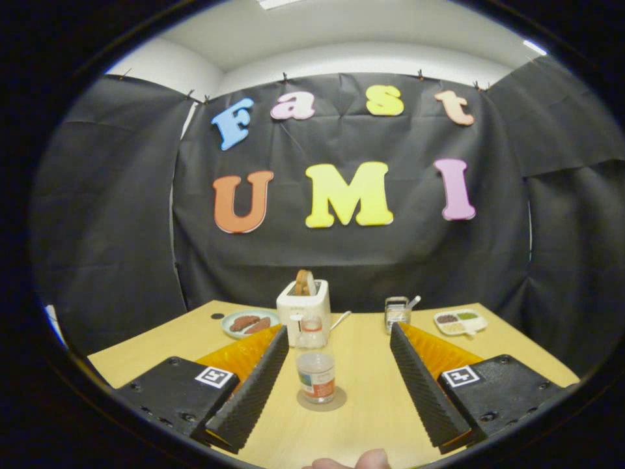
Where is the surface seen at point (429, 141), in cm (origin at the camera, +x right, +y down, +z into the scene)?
(48.4, -46.8, 73.5)

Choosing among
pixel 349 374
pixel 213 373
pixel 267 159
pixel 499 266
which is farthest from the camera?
pixel 267 159

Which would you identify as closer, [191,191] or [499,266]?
[499,266]

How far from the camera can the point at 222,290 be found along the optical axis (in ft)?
3.114

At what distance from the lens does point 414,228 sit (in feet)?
2.401

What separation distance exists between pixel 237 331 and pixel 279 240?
1.475 ft

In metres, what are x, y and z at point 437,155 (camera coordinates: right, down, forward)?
(0.509, -0.393, 0.729)

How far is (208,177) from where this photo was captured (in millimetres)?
1040

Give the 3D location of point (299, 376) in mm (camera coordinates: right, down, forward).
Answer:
(-27, 241, 252)

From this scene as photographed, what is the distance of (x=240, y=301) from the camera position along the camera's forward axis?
0.911 meters

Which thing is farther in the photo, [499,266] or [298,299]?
[499,266]

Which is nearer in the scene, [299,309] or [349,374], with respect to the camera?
[349,374]

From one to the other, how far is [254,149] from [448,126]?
940 mm

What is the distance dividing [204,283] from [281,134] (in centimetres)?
93.8

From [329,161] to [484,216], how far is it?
0.712 metres

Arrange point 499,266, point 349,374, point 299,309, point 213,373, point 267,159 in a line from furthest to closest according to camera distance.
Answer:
point 267,159, point 499,266, point 299,309, point 349,374, point 213,373

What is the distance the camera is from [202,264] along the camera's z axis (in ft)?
3.251

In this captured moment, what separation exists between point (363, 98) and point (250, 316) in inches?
47.34

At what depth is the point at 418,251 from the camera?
720 millimetres

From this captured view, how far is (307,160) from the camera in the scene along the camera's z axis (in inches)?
34.75

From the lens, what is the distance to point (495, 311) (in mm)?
626

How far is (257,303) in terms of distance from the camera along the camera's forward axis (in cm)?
88.7

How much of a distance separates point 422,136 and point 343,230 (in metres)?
0.596
